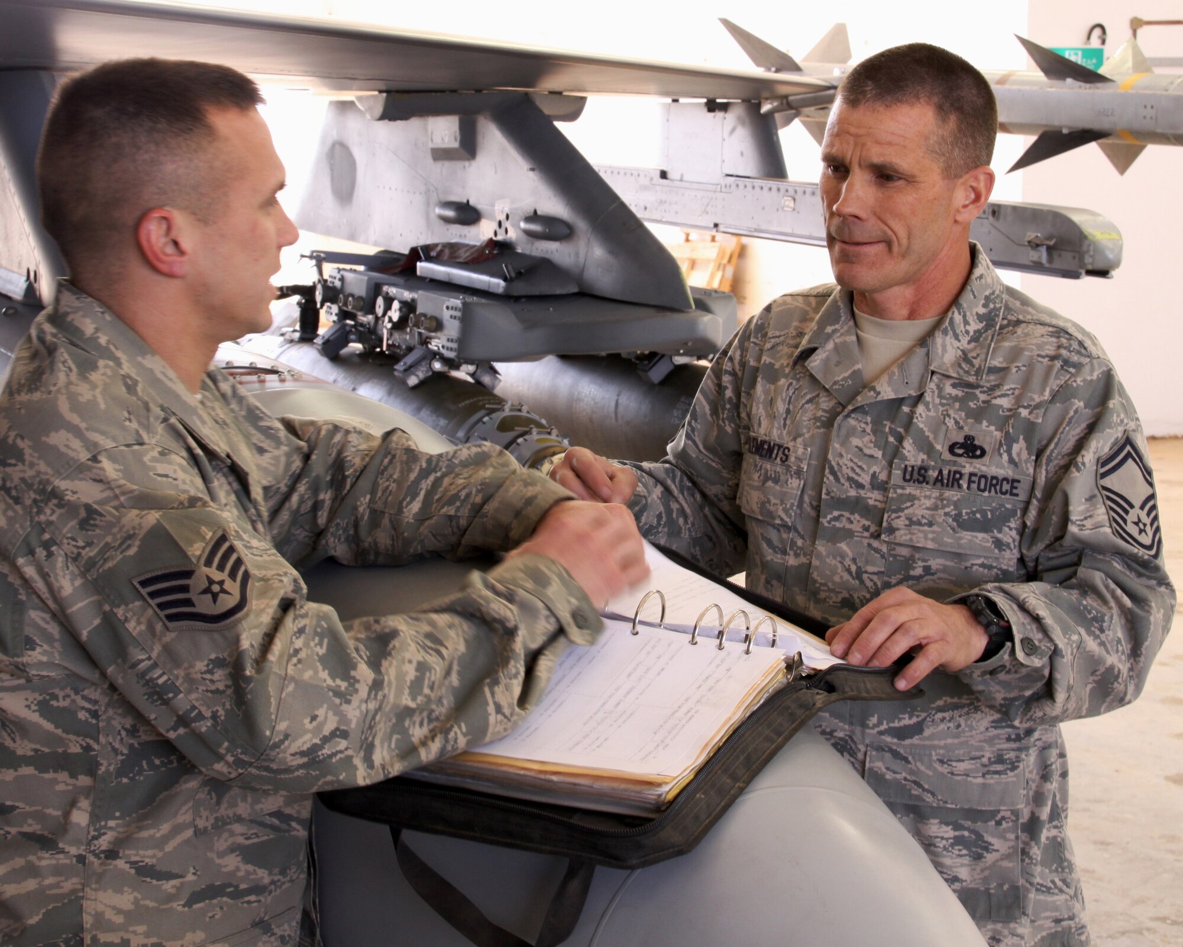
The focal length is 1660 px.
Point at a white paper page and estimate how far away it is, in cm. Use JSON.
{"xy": [635, 703], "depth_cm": 129.8}
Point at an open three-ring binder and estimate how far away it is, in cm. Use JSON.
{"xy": [642, 698], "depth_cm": 130.3}
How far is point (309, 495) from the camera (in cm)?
159.0
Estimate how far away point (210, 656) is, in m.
1.170
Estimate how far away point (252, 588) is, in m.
1.190
